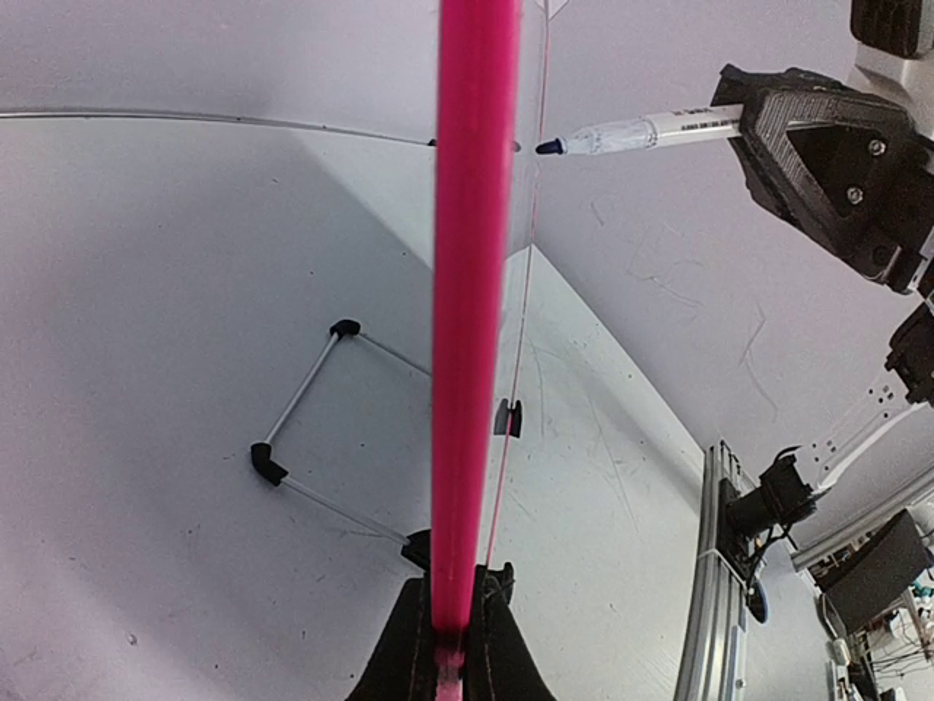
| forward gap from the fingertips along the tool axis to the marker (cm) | 7.6 |
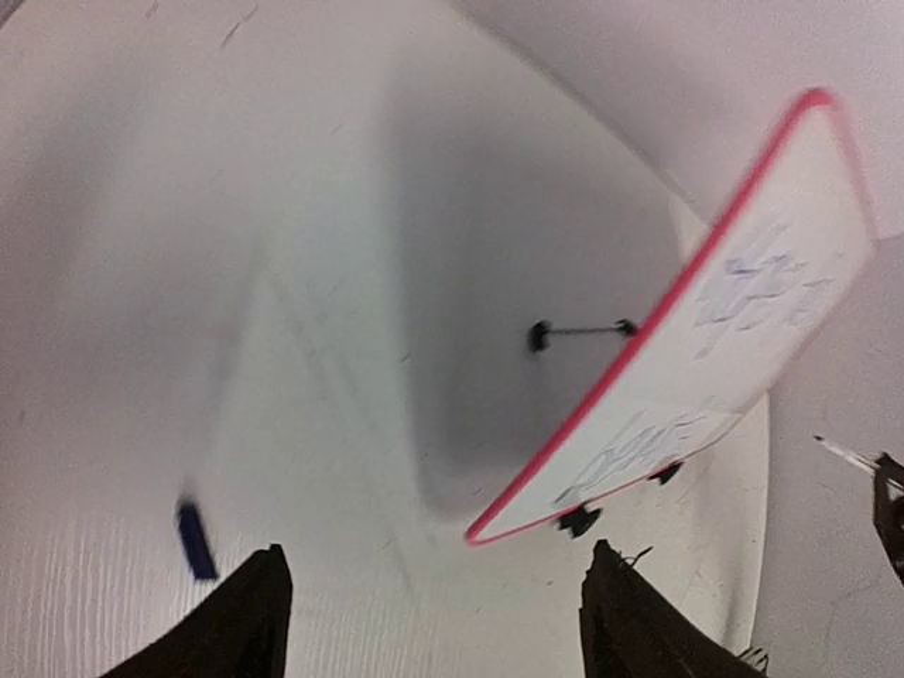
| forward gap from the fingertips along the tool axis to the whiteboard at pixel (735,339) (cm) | 15.8 |
